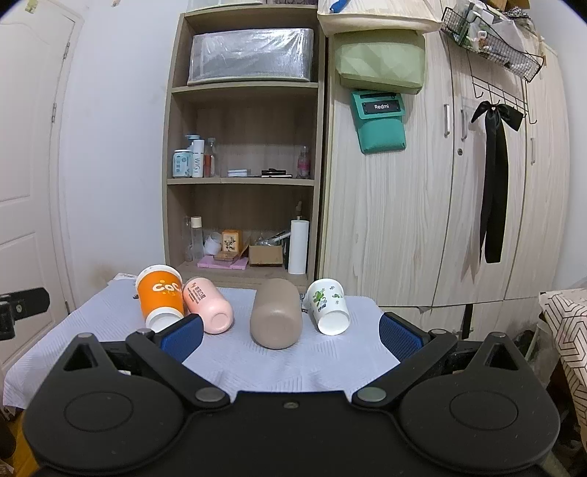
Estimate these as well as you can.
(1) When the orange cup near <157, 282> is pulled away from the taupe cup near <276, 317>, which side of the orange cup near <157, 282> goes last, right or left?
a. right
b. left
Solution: a. right
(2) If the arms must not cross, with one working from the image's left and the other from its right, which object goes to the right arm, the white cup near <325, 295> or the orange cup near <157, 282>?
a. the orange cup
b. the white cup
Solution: b. the white cup
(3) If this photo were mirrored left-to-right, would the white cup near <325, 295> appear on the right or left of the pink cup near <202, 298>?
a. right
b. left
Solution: b. left
